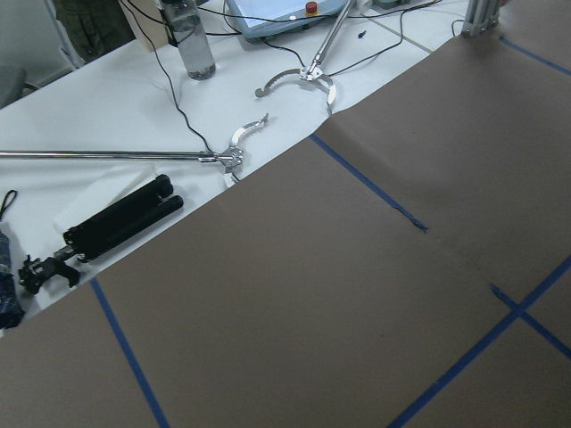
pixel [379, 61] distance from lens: 92 cm
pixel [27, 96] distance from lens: 102 cm
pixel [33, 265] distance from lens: 67 cm
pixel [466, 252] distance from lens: 54 cm
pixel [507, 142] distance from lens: 63 cm
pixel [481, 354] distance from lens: 47 cm
